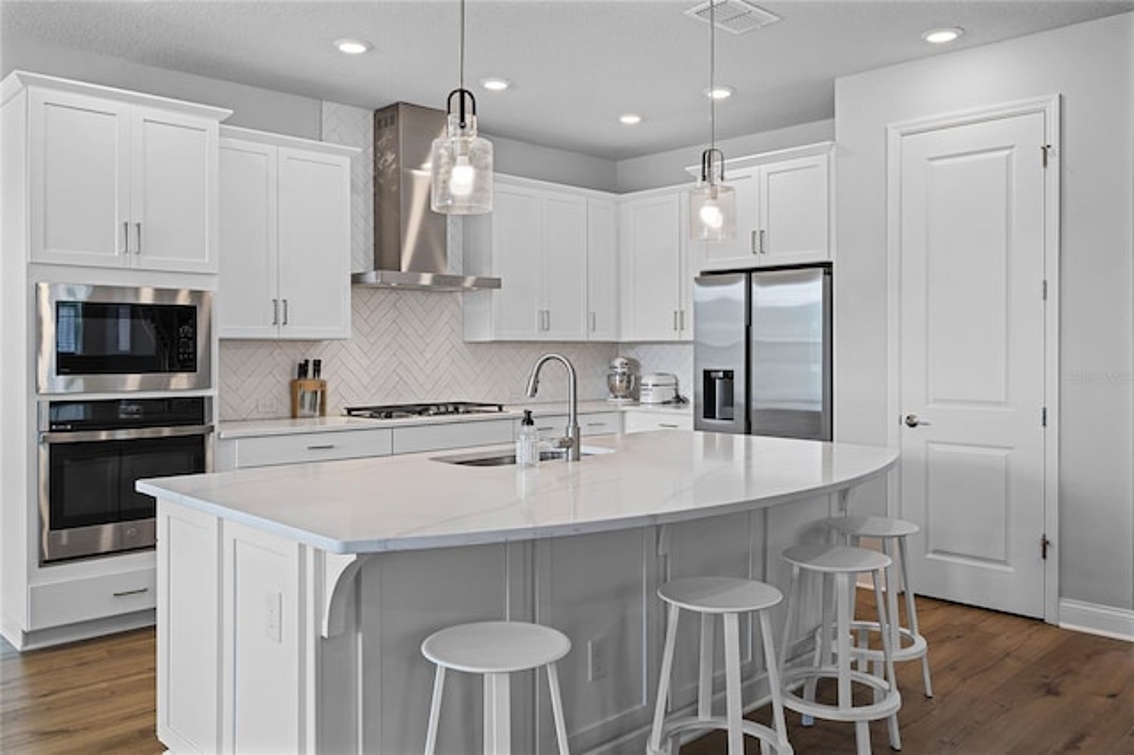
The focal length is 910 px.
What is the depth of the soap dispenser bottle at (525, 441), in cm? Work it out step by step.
Opposite edges: (527, 409), (527, 466)
Actual span ≈ 18.9 cm
Span in pixels = 466 - 409 = 57 px
Distance from the camera = focal length × actual span / span in pixels = 910 × 18.9 / 57 = 301.7 cm
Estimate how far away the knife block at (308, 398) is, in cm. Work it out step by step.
Opposite edges: (308, 378), (308, 418)
Actual span ≈ 22.4 cm
Span in pixels = 418 - 378 = 40 px
Distance from the camera = focal length × actual span / span in pixels = 910 × 22.4 / 40 = 509.6 cm
